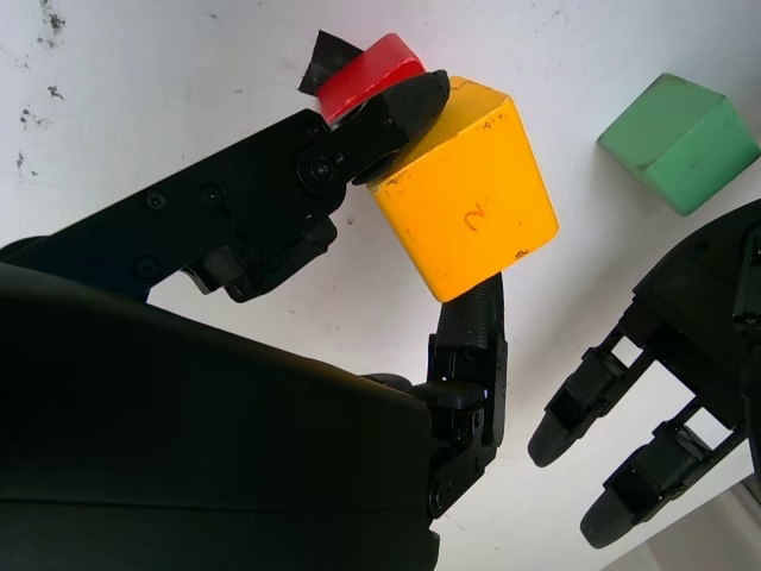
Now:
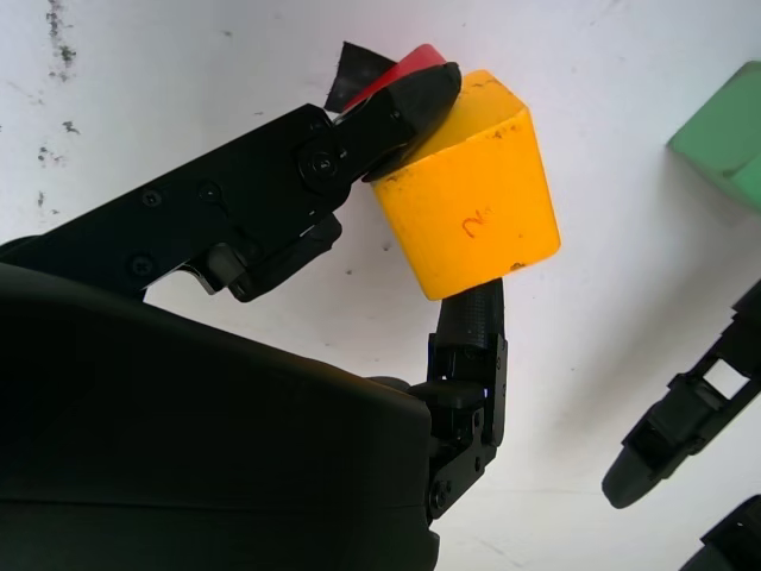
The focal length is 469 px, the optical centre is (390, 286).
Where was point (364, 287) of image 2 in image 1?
[328, 257]
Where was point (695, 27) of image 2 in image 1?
[620, 42]
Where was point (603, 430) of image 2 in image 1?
[540, 397]
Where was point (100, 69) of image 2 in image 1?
[88, 39]
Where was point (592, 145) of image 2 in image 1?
[534, 138]
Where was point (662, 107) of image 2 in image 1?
[593, 108]
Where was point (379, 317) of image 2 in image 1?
[341, 286]
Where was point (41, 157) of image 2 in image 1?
[23, 119]
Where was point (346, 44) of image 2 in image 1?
[321, 33]
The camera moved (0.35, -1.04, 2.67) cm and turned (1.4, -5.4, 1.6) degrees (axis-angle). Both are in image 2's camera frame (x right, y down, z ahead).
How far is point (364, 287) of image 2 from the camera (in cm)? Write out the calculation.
In image 1: (328, 257)
Lens distortion: small
With the camera's turn undone = (328, 257) rotated by (-1.4, 5.4, -1.6) degrees = (372, 270)
Disparity in y = 270 - 287 = -17 px
Pixels from centre = 270 - 286 = -16 px
Depth = (focal length × move down - pixels from centre × move ahead) / disparity = (469 × (-1.04) - (-16) × 2.67) / (-17) = (-487.76 - (-42.72)) / (-17) = -445.04 / (-17) = 26.2 cm
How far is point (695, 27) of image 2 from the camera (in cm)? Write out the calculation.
In image 1: (620, 42)
Lens distortion: small
With the camera's turn undone = (620, 42) rotated by (-1.4, 5.4, -1.6) degrees = (667, 37)
Disparity in x = 667 - 695 = -28 px
Pixels from centre = 667 - 390 = 277 px
Depth = (focal length × move right - pixels from centre × move ahead) / disparity = (469 × 0.35 - 277 × 2.67) / (-28) = (164.15 - 739.59) / (-28) = -575.44 / (-28) = 20.6 cm
